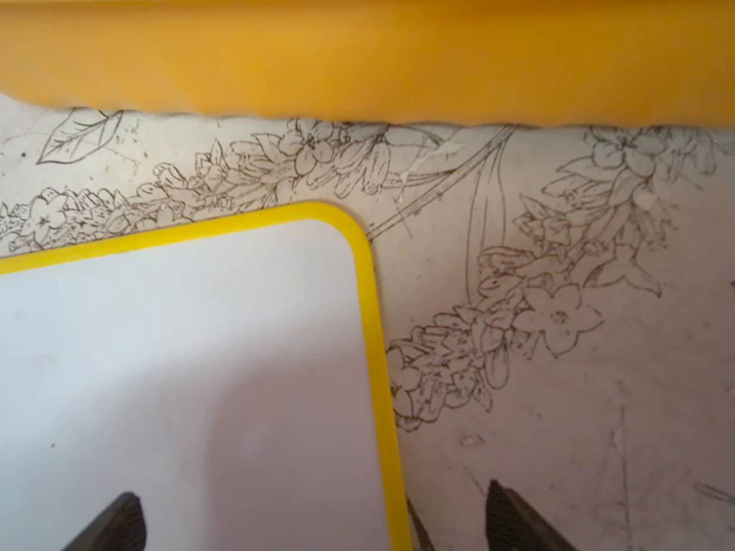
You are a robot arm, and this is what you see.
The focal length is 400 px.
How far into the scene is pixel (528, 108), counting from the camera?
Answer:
around 12.6 cm
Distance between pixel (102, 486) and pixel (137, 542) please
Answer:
around 4.5 cm
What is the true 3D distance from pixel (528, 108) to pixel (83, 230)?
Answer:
around 15.9 cm
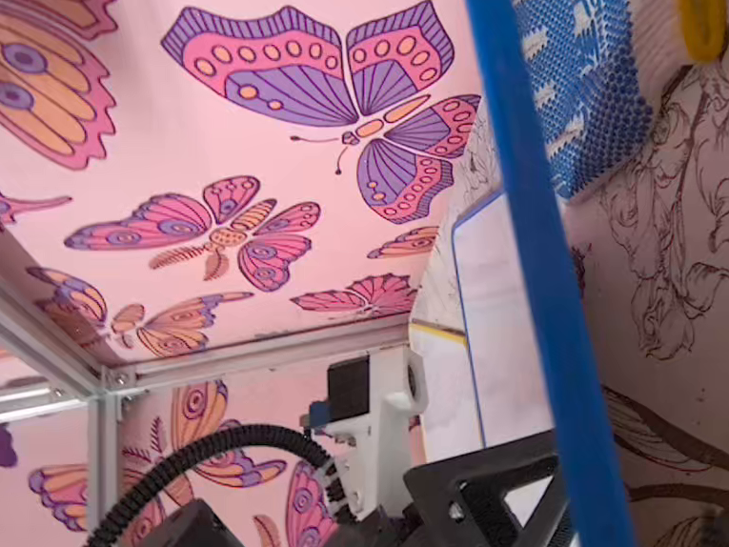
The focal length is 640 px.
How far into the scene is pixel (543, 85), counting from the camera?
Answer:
around 33.4 cm
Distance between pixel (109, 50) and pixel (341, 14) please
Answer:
around 13.6 cm
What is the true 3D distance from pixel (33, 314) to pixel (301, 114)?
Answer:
around 36.3 cm
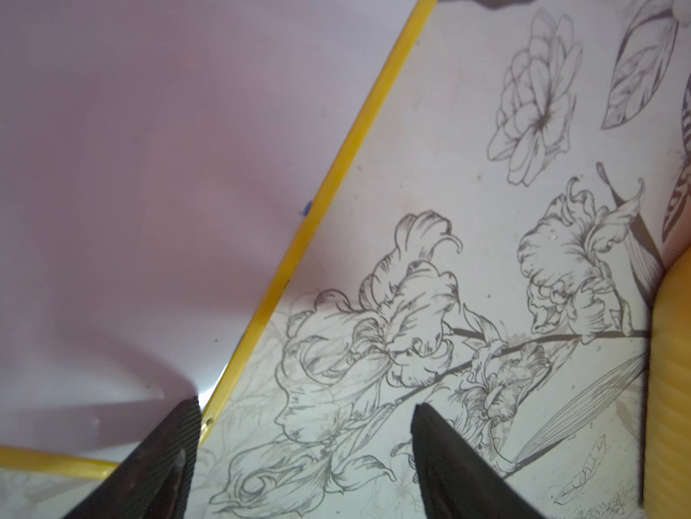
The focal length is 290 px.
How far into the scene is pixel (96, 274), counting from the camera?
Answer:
around 7.2 cm
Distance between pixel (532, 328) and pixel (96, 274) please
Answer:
around 21.0 cm
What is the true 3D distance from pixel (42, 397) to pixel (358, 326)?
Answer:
around 10.3 cm
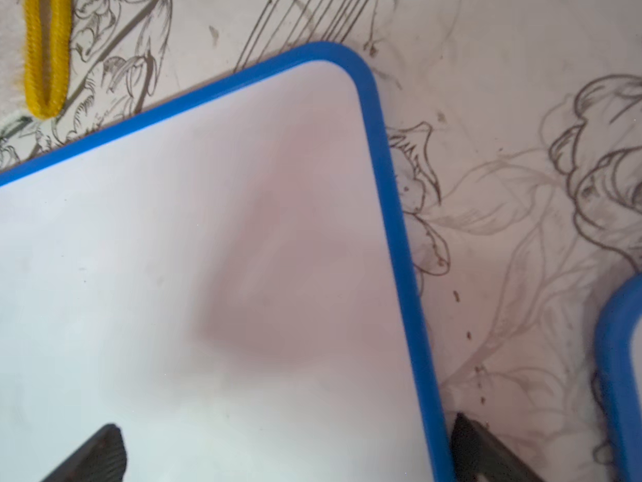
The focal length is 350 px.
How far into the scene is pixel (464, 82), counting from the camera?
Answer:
around 10.7 cm
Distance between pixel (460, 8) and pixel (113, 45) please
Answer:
around 13.5 cm
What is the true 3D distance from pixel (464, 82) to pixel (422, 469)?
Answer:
around 10.5 cm
